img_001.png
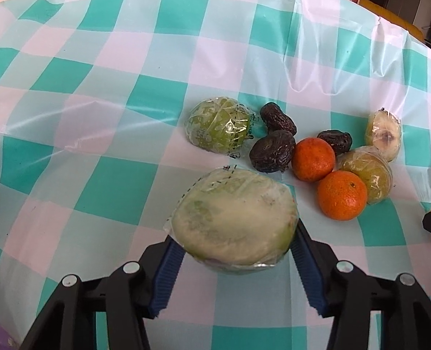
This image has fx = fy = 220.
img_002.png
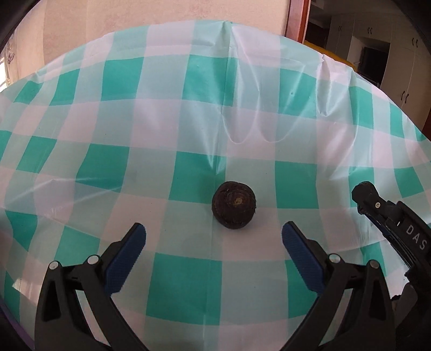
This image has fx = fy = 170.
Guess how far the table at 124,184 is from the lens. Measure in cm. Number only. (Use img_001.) 16.7
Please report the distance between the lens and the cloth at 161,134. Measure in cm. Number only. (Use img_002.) 17.4
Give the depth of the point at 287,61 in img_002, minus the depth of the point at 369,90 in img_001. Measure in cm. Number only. -7.4
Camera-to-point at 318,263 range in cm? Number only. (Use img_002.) 6.0
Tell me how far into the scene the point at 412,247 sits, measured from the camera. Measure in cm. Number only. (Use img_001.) 14.0
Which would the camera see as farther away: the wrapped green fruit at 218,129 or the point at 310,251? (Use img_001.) wrapped green fruit at 218,129
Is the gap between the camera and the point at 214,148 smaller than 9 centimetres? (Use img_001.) No
